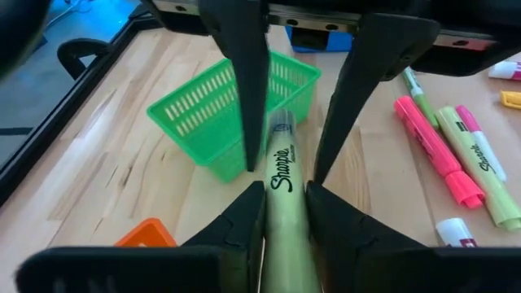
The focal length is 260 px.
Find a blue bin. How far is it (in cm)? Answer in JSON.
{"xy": [340, 39], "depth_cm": 35.1}
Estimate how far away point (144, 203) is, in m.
0.269
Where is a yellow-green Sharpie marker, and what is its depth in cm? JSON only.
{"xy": [501, 206], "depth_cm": 19.4}
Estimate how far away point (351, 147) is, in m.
0.267
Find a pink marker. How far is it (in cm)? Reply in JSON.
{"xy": [467, 194], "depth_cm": 20.2}
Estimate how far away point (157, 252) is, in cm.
3.5
